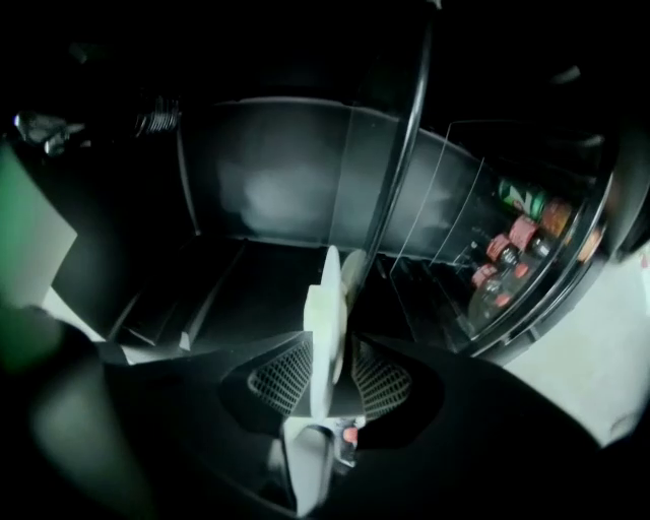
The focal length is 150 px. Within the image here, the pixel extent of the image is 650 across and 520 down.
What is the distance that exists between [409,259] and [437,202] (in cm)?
15.4

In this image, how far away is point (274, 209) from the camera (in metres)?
0.29

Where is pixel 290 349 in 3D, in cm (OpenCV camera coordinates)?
(-2.1, 4.9, 7.5)

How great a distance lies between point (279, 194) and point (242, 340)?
25.2 centimetres

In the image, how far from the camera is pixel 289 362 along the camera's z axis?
0.240 feet

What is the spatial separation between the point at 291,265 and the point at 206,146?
0.937 ft

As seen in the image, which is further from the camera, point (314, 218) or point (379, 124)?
point (314, 218)

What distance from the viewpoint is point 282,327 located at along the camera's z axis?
19.8 centimetres

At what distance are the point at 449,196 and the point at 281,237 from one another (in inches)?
15.30

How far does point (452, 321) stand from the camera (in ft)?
0.83

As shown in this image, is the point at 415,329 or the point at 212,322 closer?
the point at 212,322

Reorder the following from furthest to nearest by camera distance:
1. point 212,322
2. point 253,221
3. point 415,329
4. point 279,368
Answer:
1. point 253,221
2. point 415,329
3. point 212,322
4. point 279,368

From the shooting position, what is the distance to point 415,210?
304 millimetres

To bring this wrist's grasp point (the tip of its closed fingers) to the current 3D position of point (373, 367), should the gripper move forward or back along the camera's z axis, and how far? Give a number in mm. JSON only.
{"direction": "back", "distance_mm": 33}

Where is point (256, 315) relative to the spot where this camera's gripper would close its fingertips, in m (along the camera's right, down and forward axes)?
(-0.099, 0.028, 0.098)

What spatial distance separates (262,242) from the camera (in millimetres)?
320

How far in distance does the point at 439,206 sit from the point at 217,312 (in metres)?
0.47

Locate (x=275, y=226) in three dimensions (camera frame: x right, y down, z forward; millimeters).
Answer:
(-114, -69, 313)

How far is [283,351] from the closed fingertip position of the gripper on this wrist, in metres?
0.04

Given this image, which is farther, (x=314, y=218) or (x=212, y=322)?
(x=314, y=218)

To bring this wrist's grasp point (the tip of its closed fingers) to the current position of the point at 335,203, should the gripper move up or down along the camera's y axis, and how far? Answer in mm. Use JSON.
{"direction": "up", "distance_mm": 158}

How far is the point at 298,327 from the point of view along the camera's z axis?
202mm

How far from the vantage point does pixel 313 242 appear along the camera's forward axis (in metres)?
0.34

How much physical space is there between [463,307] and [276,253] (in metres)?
0.43

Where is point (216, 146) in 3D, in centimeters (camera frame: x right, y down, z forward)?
(-20.6, -20.6, 20.6)

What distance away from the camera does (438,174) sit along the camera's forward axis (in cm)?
25.3

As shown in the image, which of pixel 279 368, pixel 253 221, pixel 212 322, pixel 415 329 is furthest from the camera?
pixel 253 221
